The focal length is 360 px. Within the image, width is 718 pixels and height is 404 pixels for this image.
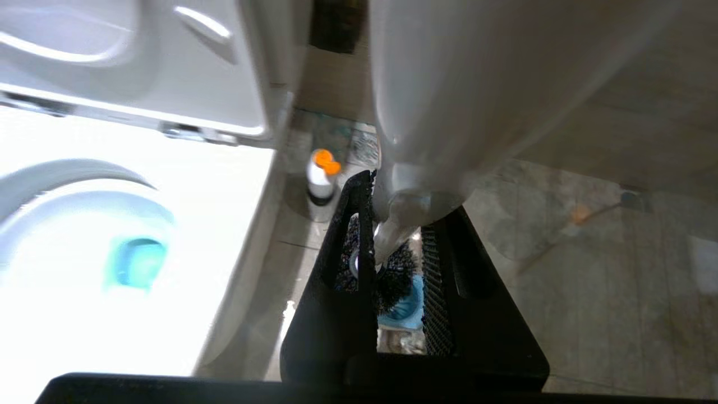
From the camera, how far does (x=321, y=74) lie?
0.84 meters

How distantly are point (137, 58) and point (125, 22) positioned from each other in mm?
32

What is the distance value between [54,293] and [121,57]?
1.267ft

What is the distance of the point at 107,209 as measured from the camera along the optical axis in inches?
21.00

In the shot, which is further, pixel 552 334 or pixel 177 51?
pixel 552 334

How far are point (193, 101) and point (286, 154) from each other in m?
0.54

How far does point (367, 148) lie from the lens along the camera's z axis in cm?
98.1

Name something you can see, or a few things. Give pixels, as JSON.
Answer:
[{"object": "toilet brush", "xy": [392, 224]}]

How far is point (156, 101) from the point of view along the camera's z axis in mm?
411

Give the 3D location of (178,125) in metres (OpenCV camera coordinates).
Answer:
(-0.227, -0.096, 0.450)

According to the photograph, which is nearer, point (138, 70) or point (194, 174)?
point (138, 70)

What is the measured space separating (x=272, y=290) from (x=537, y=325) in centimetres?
62.8

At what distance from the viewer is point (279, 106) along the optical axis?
0.45m

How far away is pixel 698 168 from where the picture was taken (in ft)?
2.93

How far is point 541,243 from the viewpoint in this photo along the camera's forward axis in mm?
931

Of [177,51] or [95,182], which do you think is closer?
[177,51]

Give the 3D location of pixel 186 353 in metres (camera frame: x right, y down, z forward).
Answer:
(-0.194, 0.166, 0.399)

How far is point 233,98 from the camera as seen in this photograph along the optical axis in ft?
1.29
